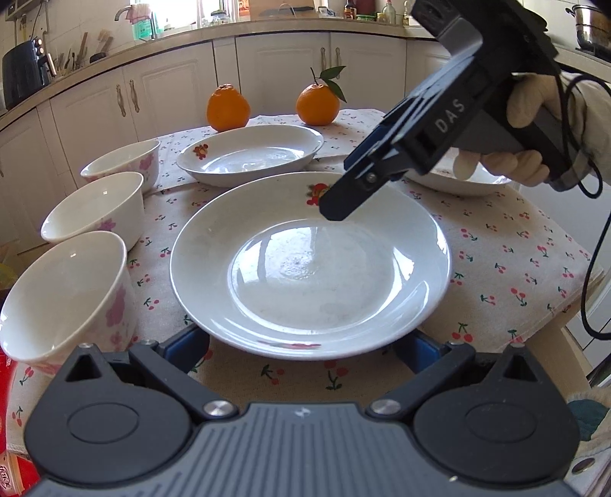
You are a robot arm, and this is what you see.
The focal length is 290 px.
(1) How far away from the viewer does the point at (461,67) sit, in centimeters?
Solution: Roughly 10 centimeters from the viewpoint.
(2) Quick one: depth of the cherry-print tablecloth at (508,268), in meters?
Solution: 0.19 meters or so.
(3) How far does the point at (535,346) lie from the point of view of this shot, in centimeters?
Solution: About 14 centimeters.
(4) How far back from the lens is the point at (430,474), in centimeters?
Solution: Its depth is about 4 centimeters.
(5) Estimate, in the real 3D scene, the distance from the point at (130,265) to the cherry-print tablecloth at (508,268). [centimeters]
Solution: I'd say 32 centimeters.
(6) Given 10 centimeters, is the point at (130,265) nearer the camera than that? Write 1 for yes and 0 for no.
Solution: 0
